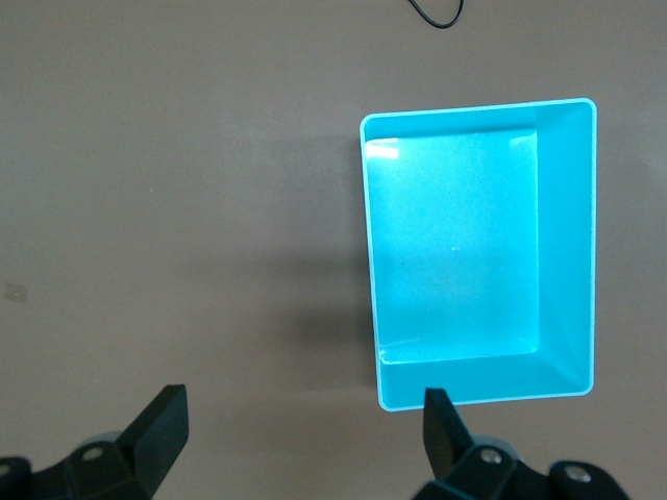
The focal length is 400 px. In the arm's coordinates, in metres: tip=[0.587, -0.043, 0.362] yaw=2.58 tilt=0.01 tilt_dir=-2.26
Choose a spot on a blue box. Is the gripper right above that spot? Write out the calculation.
Blue box: pixel (480, 193)
Spot straight below the gripper: (324, 269)
Error right in the picture ≈ 0.201 m
Error up in the picture ≈ 0.095 m
Picture right, in the arm's axes = (cos(yaw), sin(yaw)) = (cos(2.58), sin(2.58)) = (-0.846, 0.533)
Picture up, in the arm's axes = (-sin(yaw), cos(yaw)) = (-0.533, -0.846)
Move = error right · picture right + error up · picture up = 0.201 · (-0.846, 0.533) + 0.095 · (-0.533, -0.846) = (-0.221, 0.027) m
Target = tip + move = (0.587, -0.043) + (-0.221, 0.027) = (0.366, -0.016) m
Distance to move = √((-0.221)² + 0.027²) = 0.223 m
Lined up (within 0.02 m)? 0.223 ≥ 0.02, so no
